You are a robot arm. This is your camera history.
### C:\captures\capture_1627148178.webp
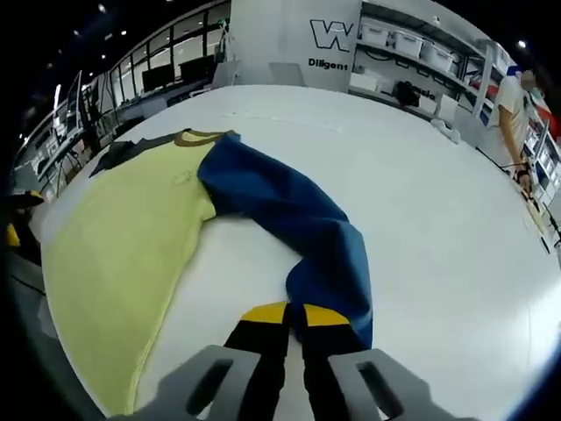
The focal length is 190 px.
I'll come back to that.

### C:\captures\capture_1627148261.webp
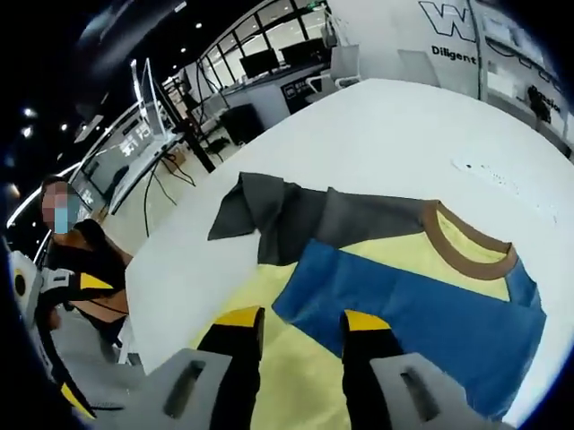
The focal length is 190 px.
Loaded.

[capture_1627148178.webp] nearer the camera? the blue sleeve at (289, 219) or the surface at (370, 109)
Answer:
blue sleeve at (289, 219)
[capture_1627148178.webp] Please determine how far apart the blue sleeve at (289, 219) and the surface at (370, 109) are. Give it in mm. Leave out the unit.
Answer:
646
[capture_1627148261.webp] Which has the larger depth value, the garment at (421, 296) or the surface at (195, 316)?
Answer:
surface at (195, 316)
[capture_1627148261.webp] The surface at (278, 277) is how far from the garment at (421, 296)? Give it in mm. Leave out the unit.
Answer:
148
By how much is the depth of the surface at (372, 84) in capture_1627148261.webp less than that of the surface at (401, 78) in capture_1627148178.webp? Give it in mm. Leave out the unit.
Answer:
935
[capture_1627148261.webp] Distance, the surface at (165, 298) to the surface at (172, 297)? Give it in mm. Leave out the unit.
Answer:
21
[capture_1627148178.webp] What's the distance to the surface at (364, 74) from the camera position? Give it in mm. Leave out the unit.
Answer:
1408
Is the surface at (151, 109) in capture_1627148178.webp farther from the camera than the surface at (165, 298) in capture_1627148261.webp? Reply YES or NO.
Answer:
YES
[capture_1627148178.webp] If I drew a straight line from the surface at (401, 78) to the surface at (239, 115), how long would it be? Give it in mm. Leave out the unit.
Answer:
2441
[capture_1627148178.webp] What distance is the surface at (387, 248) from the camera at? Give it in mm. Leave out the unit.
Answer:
160
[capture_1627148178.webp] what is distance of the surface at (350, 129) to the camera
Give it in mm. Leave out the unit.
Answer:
362
